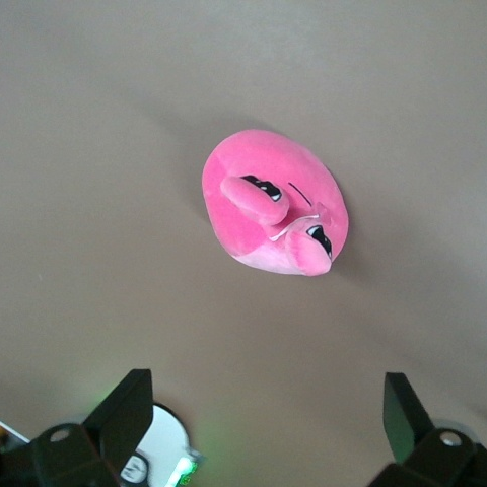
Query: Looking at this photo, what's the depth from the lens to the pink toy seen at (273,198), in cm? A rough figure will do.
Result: 34 cm.
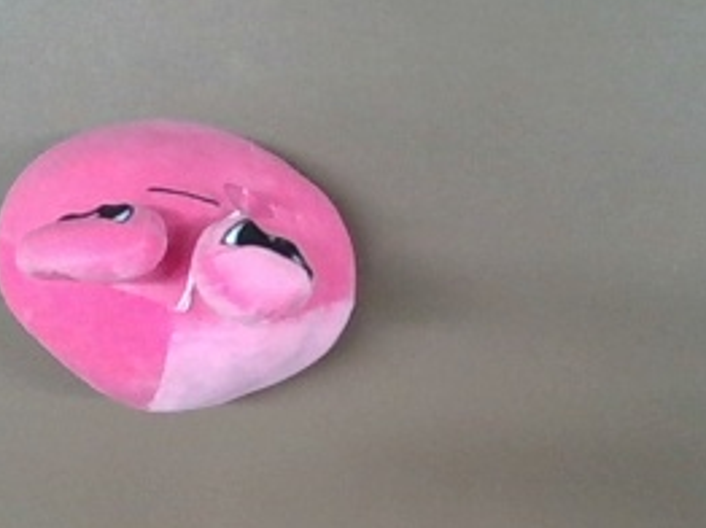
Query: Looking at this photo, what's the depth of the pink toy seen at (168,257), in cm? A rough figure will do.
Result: 45 cm.
